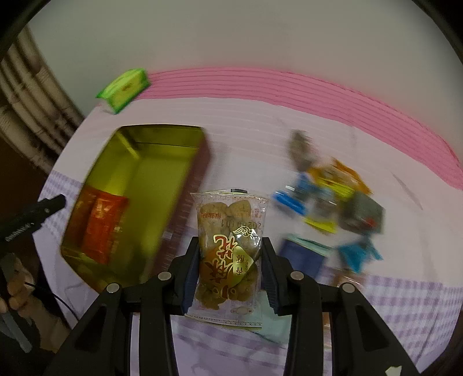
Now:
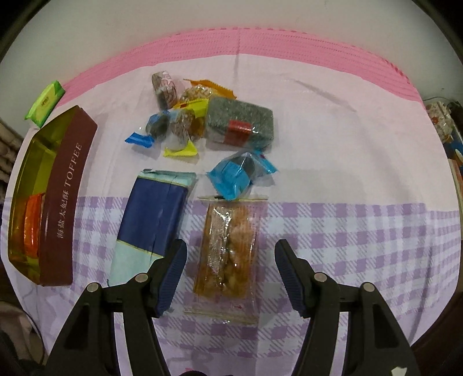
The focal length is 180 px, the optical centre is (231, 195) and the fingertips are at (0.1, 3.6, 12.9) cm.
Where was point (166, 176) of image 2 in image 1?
[314, 246]
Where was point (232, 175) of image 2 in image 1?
[360, 258]
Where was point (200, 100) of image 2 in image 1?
[346, 187]
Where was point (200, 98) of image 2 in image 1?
[347, 185]
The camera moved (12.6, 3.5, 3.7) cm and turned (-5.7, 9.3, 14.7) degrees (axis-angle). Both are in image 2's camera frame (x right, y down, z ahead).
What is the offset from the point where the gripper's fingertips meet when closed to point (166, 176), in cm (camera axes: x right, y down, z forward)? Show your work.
Match in image 1: (314, 246)
Lens distortion: too large to triangulate
Estimated depth ≈ 15.6 cm
Right of the camera ≈ -6.0 cm
Down from the camera ≈ -1.8 cm
From the fingertips = (right, down, depth) − fingertips = (-6.0, -1.8, 15.6) − (0.1, 3.6, 12.9) = (-6.1, -5.4, 2.7) cm
Between the fingers? no
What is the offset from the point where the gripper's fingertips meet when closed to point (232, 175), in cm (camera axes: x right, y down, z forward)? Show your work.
Match in image 1: (360, 258)
Lens distortion: too large to triangulate
Estimated depth ≈ 14.1 cm
Right of the camera = (x − centre x) × depth / focal length = (232 − 231) × 14.1 / 180 = 0.1 cm
Down from the camera = (y − centre y) × depth / focal length = (175 − 195) × 14.1 / 180 = -1.6 cm
From the fingertips = (right, down, depth) − fingertips = (0.1, -1.6, 14.1) − (0.1, 3.6, 12.9) = (0.0, -5.2, 1.2) cm
Between the fingers? no
